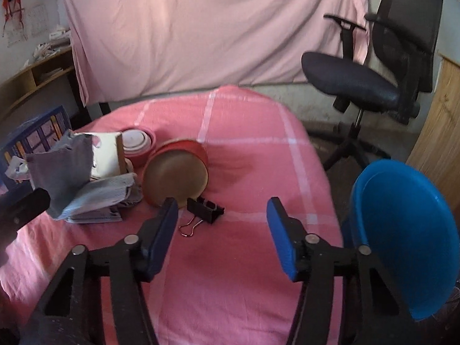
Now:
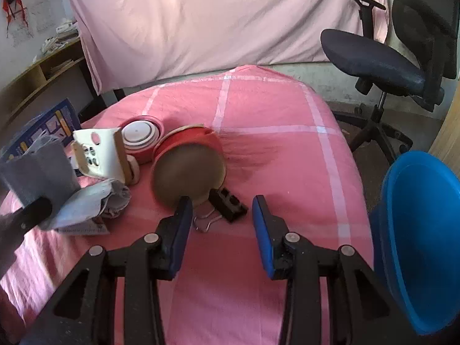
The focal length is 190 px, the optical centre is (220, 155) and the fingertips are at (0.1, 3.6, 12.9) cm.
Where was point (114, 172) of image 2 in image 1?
[113, 173]
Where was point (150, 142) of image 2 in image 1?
[143, 148]
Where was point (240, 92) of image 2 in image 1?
[223, 109]
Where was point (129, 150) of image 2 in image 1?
[126, 154]
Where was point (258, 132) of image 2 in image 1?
[237, 143]
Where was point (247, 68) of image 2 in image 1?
[230, 88]
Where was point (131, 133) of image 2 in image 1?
[127, 140]
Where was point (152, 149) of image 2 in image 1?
[147, 154]
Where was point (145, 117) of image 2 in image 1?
[138, 127]
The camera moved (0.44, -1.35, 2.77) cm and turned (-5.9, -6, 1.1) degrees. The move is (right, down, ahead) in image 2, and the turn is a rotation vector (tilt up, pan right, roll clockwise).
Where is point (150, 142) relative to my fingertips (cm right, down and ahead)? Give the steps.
Match in image 1: (143, 148)
Lens distortion: too large to triangulate
Estimated depth ≈ 17.4 cm
Right of the camera ≈ -6.8 cm
Down from the camera ≈ -1.2 cm
From the fingertips = (right, down, depth) − fingertips = (-6.8, -1.2, 17.4) − (0.1, 3.6, 12.9) = (-6.9, -4.8, 4.5) cm
Would the fingertips close on that exact spot? no
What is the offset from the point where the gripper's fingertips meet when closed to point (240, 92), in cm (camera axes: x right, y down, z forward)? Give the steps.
Match in image 1: (223, 109)
Lens distortion: small
Without the rotation = (223, 109) rotated by (5.9, 6, -1.1) degrees = (242, 87)
Shift in y = 87 − 92 = -5 px, too small to triangulate
Estimated depth ≈ 22.0 cm
Right of the camera ≈ 2.4 cm
Down from the camera ≈ -7.5 cm
From the fingertips = (right, down, depth) − fingertips = (2.4, -7.5, 22.0) − (0.1, 3.6, 12.9) = (2.3, -11.1, 9.1) cm
Would the fingertips close on that exact spot? no
